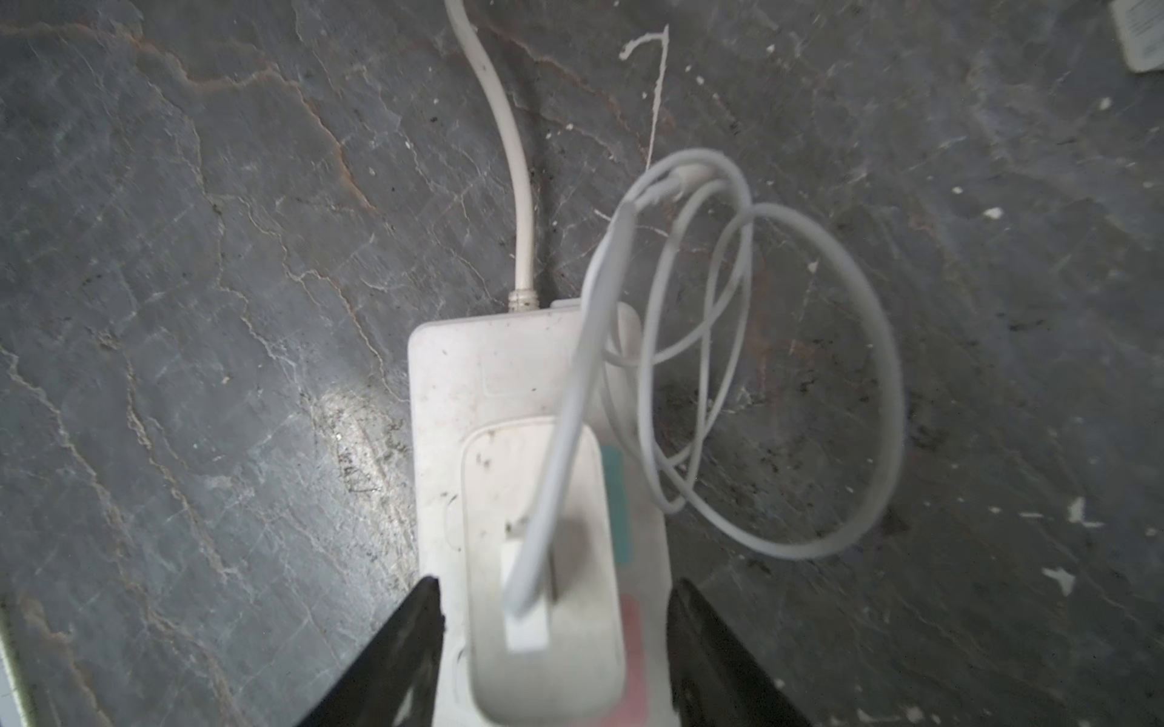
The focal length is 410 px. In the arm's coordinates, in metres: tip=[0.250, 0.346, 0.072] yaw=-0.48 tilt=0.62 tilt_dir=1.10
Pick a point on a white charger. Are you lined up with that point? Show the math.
White charger: at (579, 667)
Going straight down, the gripper lands at: (552, 595)
Error right in the image: about 0.005 m
Error up in the image: about -0.001 m
Image right, in the arm's axes = (cos(yaw), sin(yaw)) = (cos(-0.48), sin(-0.48)) = (0.887, -0.462)
Image up, in the arm's axes = (-sin(yaw), cos(yaw)) = (0.462, 0.887)
Move = error right * image right + error up * image up = 0.005 * (0.887, -0.462) + (-0.001) * (0.462, 0.887) = (0.004, -0.003) m
Goal = tip + move = (0.250, 0.346) + (0.004, -0.003) = (0.254, 0.343) m
Length of the move = sqrt(0.004^2 + (-0.003)^2) = 0.005 m
Lined up (within 0.02 m)? 0.005 < 0.02, so yes
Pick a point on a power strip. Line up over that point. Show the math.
Power strip: at (479, 365)
Going straight down, the gripper lands at: (552, 595)
Error right in the image: about -0.023 m
Error up in the image: about 0.056 m
Image right, in the arm's axes = (cos(yaw), sin(yaw)) = (cos(-0.48), sin(-0.48)) = (0.887, -0.462)
Image up, in the arm's axes = (-sin(yaw), cos(yaw)) = (0.462, 0.887)
Move = error right * image right + error up * image up = -0.023 * (0.887, -0.462) + 0.056 * (0.462, 0.887) = (0.005, 0.060) m
Goal = tip + move = (0.250, 0.346) + (0.005, 0.060) = (0.255, 0.406) m
Length of the move = sqrt(0.005^2 + 0.060^2) = 0.060 m
Lined up before moving (within 0.02 m)? 0.060 >= 0.02, so no
